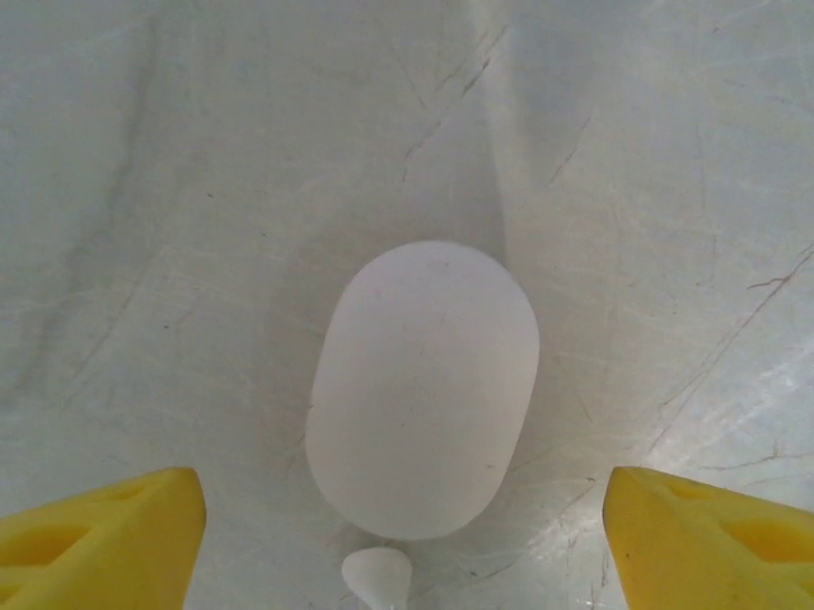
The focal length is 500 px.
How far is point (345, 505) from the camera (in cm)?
9.8
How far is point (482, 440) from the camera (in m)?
0.09
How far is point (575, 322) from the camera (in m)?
0.11
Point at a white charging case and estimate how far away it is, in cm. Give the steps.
Location: (422, 388)
Edge pixels: (381, 537), (462, 245)
Size in the image = √((462 − 381)² + (537 − 245)²) = 303 px
Physical size ≈ 5.9 cm
Depth = focal length × physical size ÷ size in the image = 500 × 5.9 ÷ 303 = 9.7 cm
